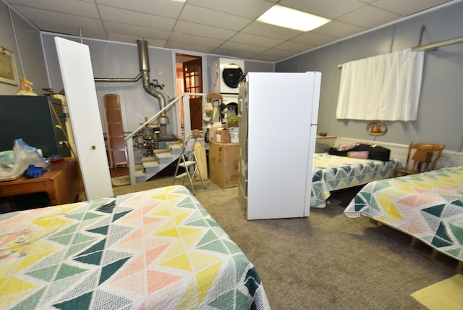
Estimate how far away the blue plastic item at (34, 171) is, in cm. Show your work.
Edge pixels: (24, 171), (45, 171)
True span: about 18.1 cm
Apparent span = 45 - 24 = 21 px
Focal length: about 190 px
Distance from the camera = focal length * true span / apparent span = 190 * 18.1 / 21 = 163.8 cm
